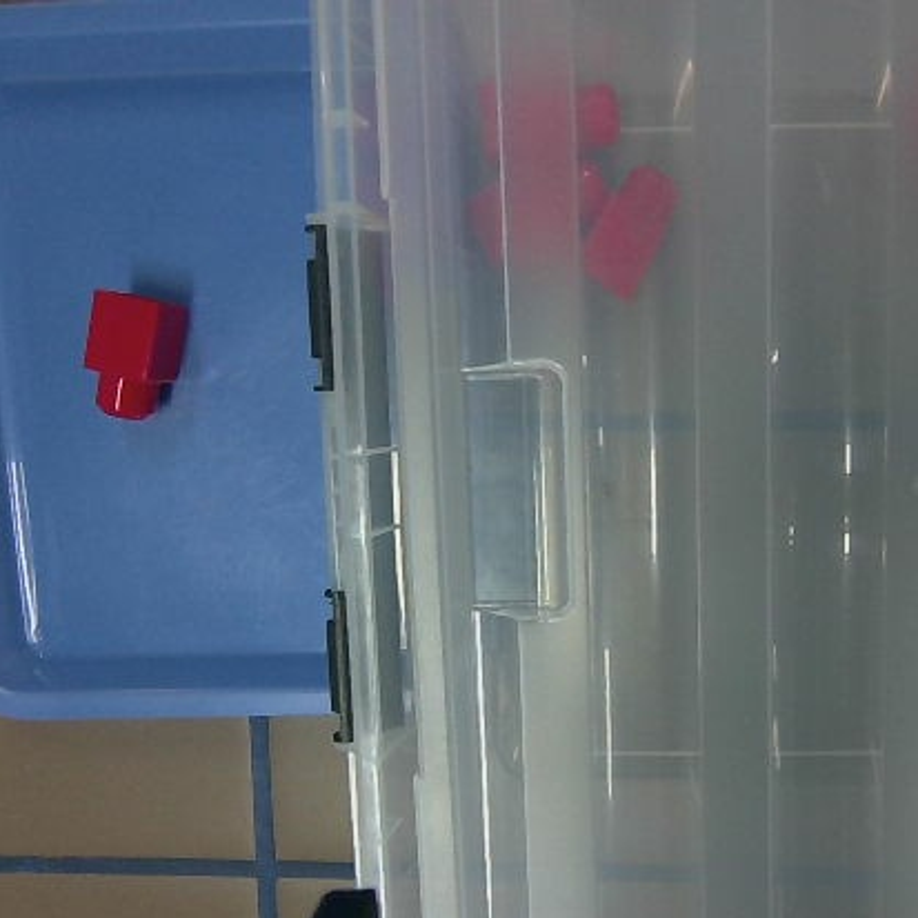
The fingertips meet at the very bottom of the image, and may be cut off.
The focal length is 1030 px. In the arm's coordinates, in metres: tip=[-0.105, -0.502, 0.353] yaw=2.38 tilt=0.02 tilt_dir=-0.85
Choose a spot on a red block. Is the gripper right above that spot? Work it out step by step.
Red block: pixel (136, 332)
Spot straight below the gripper: (656, 576)
Offset right in the picture ≈ -0.232 m
Offset up in the picture ≈ 0.122 m
Picture right, in the arm's axes = (cos(yaw), sin(yaw)) = (cos(2.38), sin(2.38)) = (-0.724, 0.690)
Picture up, in the arm's axes = (-sin(yaw), cos(yaw)) = (-0.690, -0.724)
Move = offset right · picture right + offset up · picture up = -0.232 · (-0.724, 0.690) + 0.122 · (-0.690, -0.724) = (0.084, -0.248) m
Goal = tip + move = (-0.105, -0.502) + (0.084, -0.248) = (-0.021, -0.750) m
Length of the move = √(0.084² + (-0.248)²) = 0.262 m
Lined up (within 0.02 m)? 0.262 ≥ 0.02, so no
